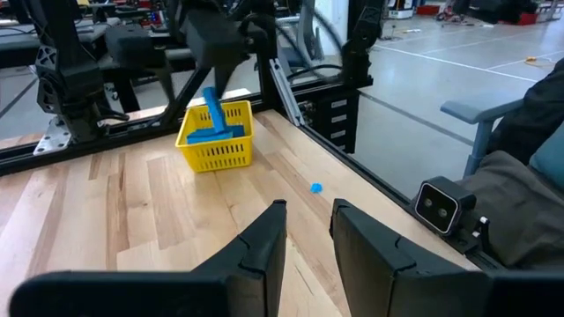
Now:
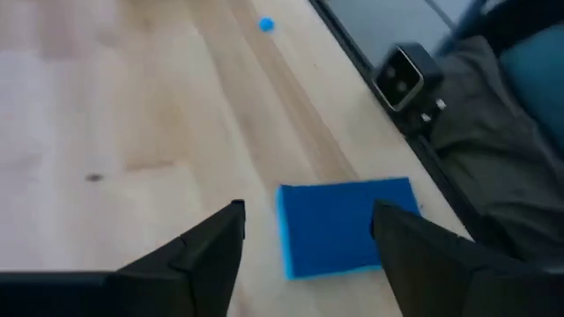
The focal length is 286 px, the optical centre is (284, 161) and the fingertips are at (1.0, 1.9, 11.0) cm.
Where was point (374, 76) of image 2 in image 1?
[414, 207]
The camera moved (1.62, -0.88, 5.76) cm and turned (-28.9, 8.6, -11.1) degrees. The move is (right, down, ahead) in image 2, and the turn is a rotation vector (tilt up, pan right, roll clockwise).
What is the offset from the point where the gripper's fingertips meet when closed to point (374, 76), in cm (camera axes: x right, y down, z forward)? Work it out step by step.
Same point in image 1: (414, 207)
Lens distortion: small
With the camera's turn undone = (414, 207) rotated by (28.9, -8.6, 11.1) degrees = (371, 81)
Disparity in y = 81 - 76 = 5 px, too small to triangulate
Depth ≈ 27.2 cm
Right of the camera = (x - centre x) * depth / focal length = (374 - 284) * 27.2 / 286 = 8.6 cm
Down from the camera = (y - centre y) * depth / focal length = (76 - 161) * 27.2 / 286 = -8.1 cm
Offset = (right, down, depth) - fingertips = (8.6, -8.1, 27.2) - (1.0, 1.9, 11.0) = (7.6, -10.0, 16.2) cm
If I closed now, would that point be between the fingertips? no
